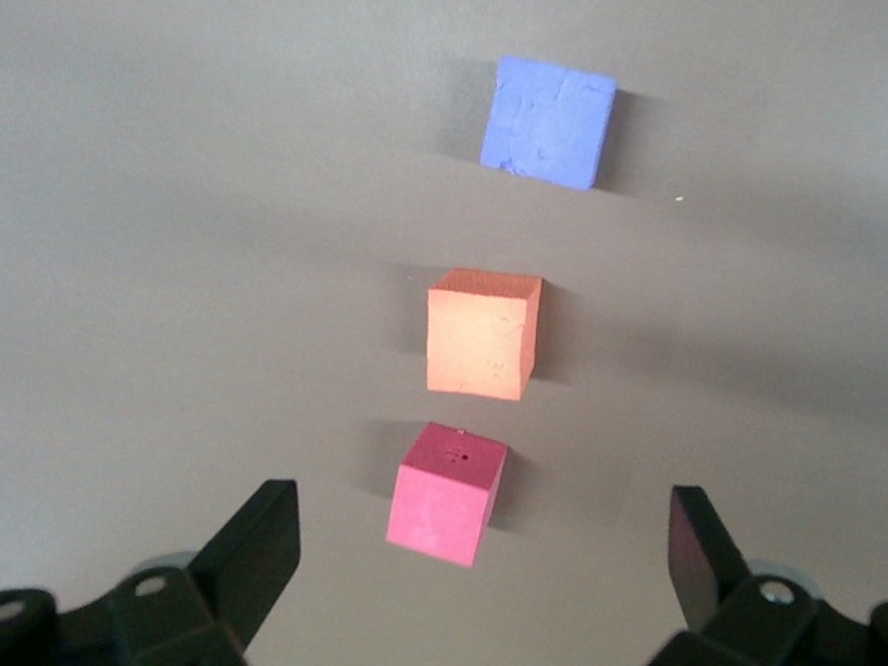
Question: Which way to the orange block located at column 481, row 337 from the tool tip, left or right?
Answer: left

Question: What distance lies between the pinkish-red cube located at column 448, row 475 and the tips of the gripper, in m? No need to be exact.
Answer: 0.24

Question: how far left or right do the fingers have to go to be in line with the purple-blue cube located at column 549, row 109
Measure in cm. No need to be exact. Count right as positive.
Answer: 2

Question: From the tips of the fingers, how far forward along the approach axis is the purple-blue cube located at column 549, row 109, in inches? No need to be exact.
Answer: 7

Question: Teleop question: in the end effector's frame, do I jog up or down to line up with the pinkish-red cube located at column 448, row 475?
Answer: down

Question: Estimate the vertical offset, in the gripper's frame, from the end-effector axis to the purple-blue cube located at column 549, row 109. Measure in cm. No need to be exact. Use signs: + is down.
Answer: -14

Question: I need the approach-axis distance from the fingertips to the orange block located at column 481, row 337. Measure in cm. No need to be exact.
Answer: 20

